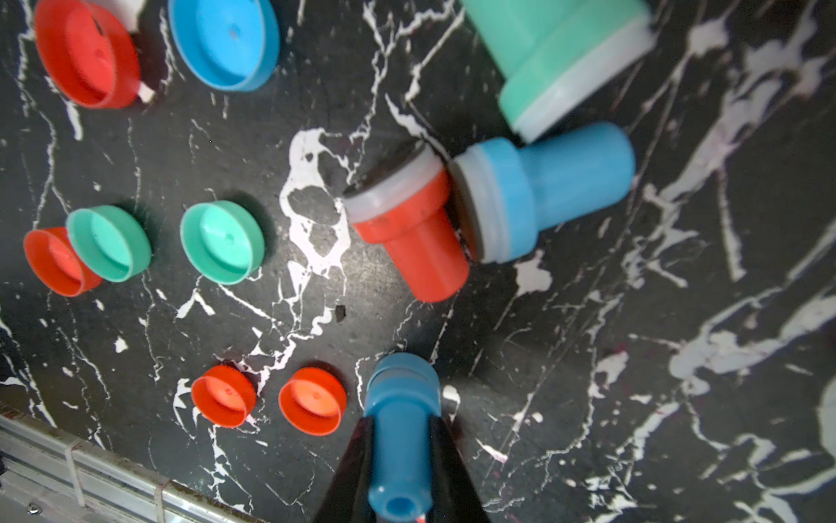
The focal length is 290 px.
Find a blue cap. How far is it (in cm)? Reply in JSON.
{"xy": [224, 43], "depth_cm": 7.9}
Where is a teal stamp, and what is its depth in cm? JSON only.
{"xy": [566, 59], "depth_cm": 4.9}
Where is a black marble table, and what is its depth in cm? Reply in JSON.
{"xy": [587, 361], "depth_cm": 9.5}
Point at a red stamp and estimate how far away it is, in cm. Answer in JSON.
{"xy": [408, 235], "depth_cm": 6.8}
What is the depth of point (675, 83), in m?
0.067
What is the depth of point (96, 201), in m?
0.110
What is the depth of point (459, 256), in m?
0.076
